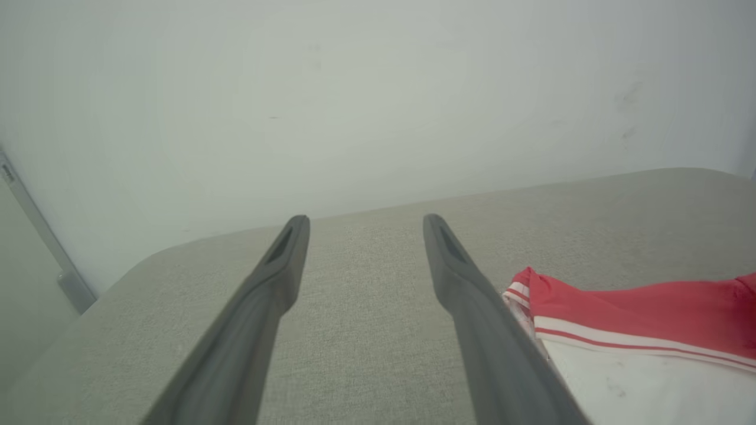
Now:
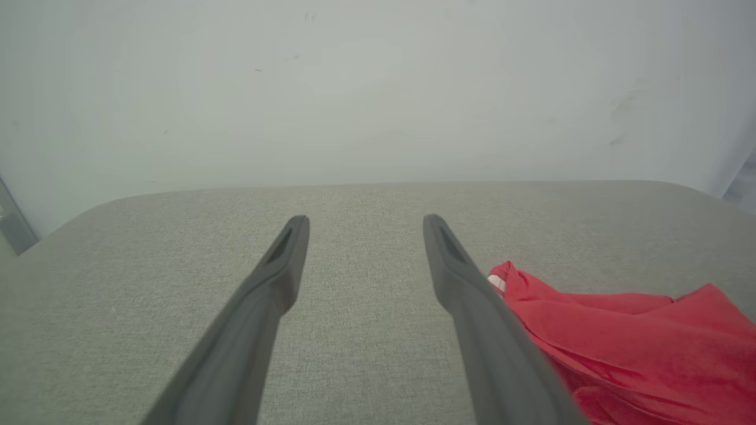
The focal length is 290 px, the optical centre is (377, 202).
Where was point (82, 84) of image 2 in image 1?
[124, 150]
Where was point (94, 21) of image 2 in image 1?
[131, 95]
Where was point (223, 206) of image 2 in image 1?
[260, 245]
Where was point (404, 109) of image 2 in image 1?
[413, 133]
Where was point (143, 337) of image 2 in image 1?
hidden
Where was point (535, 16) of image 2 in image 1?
[526, 29]
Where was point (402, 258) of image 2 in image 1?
[428, 274]
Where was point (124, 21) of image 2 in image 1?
[157, 91]
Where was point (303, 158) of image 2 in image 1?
[325, 191]
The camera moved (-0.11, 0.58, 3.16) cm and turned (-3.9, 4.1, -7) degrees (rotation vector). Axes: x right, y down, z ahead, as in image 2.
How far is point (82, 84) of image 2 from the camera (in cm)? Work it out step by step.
Match in image 1: (124, 150)
Lens distortion: too large to triangulate
Depth ≈ 52.9 cm
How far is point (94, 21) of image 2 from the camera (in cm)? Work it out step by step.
Match in image 1: (131, 95)
Lens distortion: too large to triangulate
Depth ≈ 48.2 cm
